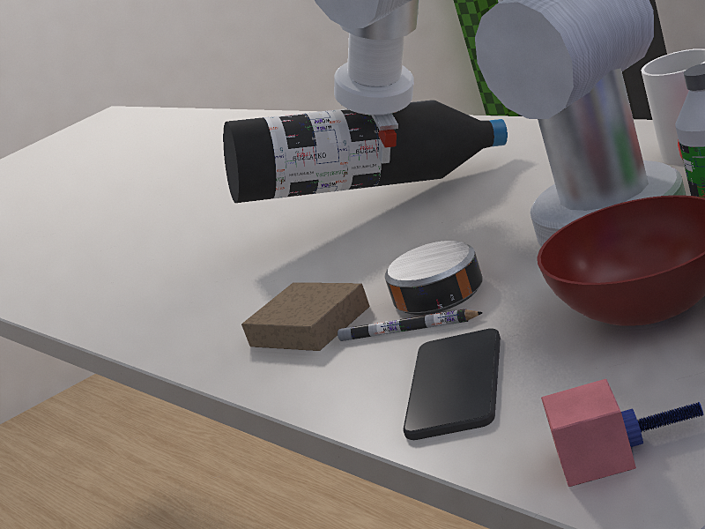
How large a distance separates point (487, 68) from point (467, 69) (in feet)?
9.595

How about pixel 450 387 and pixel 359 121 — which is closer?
pixel 450 387

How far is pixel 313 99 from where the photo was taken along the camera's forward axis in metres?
3.720

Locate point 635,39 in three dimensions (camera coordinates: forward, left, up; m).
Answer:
(1.085, -0.245, 0.195)

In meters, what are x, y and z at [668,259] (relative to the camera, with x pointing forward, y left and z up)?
(1.033, -0.261, 0.004)

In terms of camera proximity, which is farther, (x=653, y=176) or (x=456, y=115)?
(x=456, y=115)

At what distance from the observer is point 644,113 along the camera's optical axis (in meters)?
3.963

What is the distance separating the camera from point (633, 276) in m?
1.040

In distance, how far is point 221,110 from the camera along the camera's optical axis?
82.03 inches

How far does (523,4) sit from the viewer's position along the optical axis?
1.038 metres

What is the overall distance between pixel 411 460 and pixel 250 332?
0.303m

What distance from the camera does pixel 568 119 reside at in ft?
3.579

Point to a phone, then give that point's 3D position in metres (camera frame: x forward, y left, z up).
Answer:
(454,384), at (0.965, -0.078, -0.093)

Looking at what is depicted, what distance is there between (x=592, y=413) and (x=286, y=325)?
0.393 meters

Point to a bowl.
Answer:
(630, 255)

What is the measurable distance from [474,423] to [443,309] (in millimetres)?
213

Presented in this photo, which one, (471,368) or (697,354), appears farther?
(471,368)

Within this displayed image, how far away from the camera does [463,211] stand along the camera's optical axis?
131.8 cm

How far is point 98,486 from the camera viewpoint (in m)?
2.903
